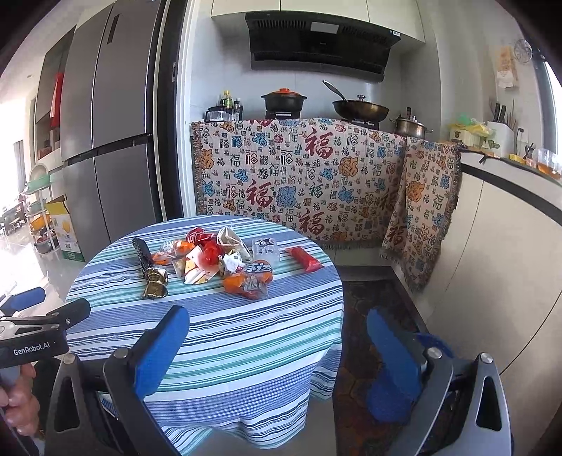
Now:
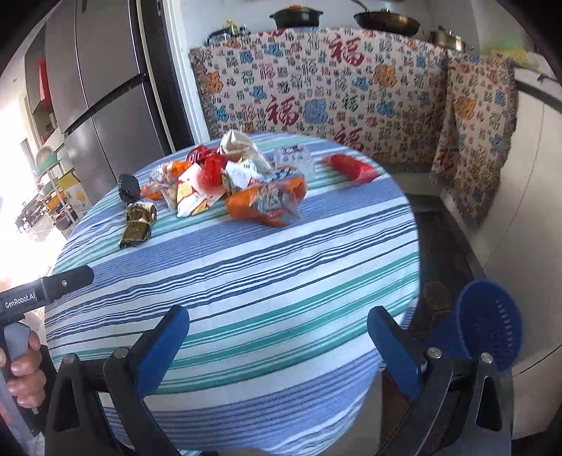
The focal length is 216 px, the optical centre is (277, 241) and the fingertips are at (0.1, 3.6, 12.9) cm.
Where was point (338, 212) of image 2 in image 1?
[292, 291]
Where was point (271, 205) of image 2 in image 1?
[251, 288]
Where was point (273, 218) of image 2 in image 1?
[251, 295]
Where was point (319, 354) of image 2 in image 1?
[277, 367]
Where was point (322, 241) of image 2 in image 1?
[280, 309]
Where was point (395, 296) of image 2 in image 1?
[320, 340]
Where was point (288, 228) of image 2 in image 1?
[260, 300]
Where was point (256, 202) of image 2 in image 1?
[243, 285]
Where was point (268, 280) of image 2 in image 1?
[248, 330]
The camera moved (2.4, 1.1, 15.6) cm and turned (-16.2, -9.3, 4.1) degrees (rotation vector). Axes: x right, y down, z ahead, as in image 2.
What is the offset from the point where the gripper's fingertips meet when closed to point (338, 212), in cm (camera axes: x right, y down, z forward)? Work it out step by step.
Match in image 1: (292, 291)
Lens distortion: too large to triangulate
Depth by eye ≈ 25.0 cm
Right of the camera ≈ 7.3 cm
Down from the camera ≈ -3.5 cm
From the fingertips = (right, down, depth) − fingertips = (7.3, -3.5, 25.0) − (0.1, 3.6, 12.9) = (7.2, -7.1, 12.1) cm
Between the fingers? no
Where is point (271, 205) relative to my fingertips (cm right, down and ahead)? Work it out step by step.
Match in image 1: (251, 288)
Lens distortion: too large to triangulate
Depth by eye ≈ 20.6 cm
Right of the camera = (x − centre x) × depth ÷ focal length = (271 − 277) × 20.6 ÷ 216 = -0.6 cm
Down from the camera = (y − centre y) × depth ÷ focal length = (205 − 241) × 20.6 ÷ 216 = -3.4 cm
From the fingertips = (right, down, depth) − fingertips = (-0.6, -3.4, 20.6) − (0.1, 3.6, 12.9) = (-0.7, -7.0, 7.7) cm
Between the fingers? no
